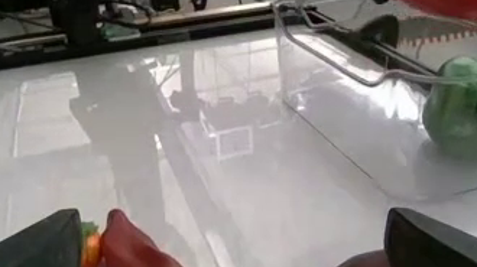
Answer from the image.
(1) what's the forward distance to the round green toy pepper located at (471, 106) from the fingertips along the approach axis
I need it in m. Tell me briefly.
Solution: I'd say 0.252 meters.
(2) which way to nudge the arm for the round green toy pepper located at (471, 106), left or right
Tell me briefly.
Solution: Should be right.
